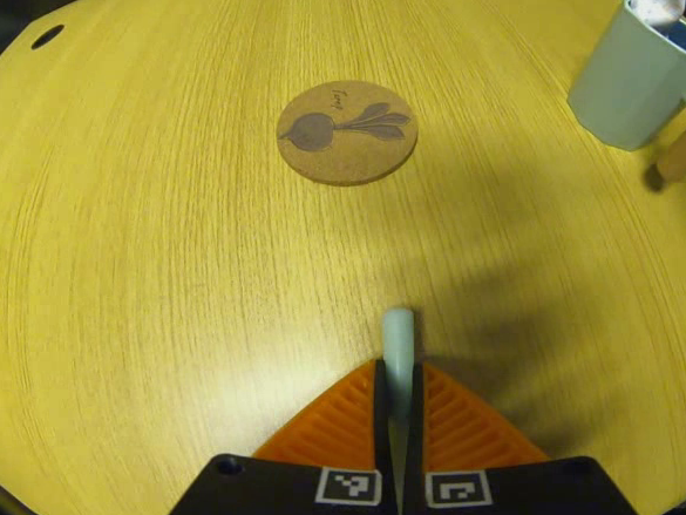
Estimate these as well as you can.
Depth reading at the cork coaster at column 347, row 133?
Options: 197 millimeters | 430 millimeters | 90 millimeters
197 millimeters
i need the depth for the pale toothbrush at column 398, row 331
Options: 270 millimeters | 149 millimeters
149 millimeters
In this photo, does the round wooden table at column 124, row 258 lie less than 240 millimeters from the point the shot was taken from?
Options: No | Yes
Yes
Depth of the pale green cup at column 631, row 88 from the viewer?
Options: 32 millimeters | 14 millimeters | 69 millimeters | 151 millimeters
151 millimeters
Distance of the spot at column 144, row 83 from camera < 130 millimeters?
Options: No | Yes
No
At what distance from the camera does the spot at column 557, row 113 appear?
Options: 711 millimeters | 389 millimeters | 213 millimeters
213 millimeters
